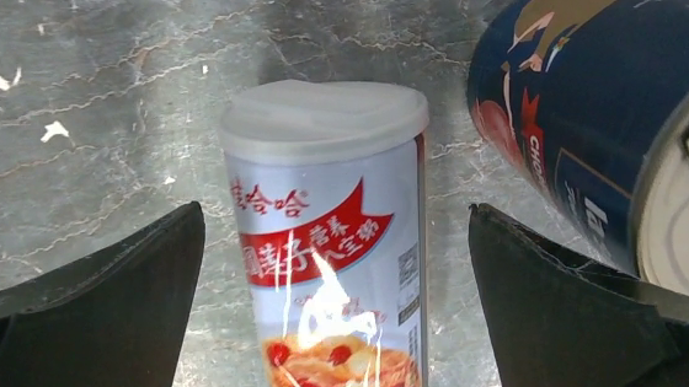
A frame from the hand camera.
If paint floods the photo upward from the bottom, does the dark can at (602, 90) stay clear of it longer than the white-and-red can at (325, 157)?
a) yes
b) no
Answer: a) yes
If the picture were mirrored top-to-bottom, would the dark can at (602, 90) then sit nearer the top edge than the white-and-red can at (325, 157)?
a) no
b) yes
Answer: a) no
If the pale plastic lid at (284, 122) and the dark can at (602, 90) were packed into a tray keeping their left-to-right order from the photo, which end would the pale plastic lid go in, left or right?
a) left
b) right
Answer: a) left
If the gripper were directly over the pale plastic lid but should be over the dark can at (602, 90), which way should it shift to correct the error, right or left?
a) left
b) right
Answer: b) right
